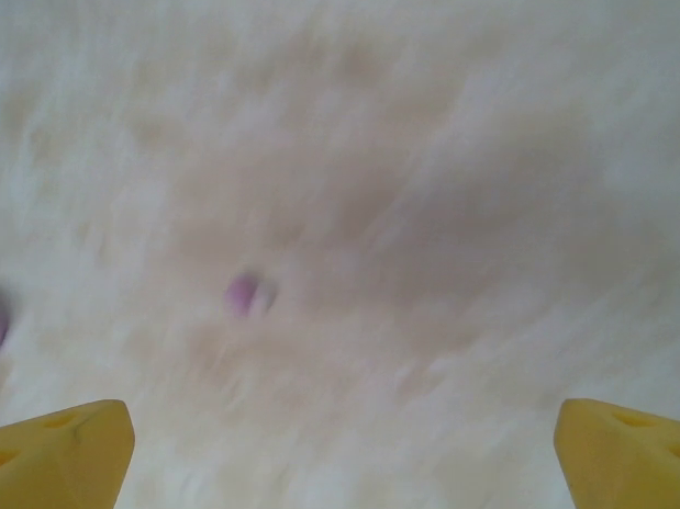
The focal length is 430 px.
If I'm looking through this camera, how far away is the surface at (446, 26) (m)?
=> 0.305
Measure the straight-line distance from the surface at (446, 26) to the surface at (101, 212). Use m.
=> 0.278
Quick one: depth of the surface at (404, 172) (m)?
=> 0.274
How far from the surface at (387, 126) is the surface at (371, 161) (m)?
=> 0.028
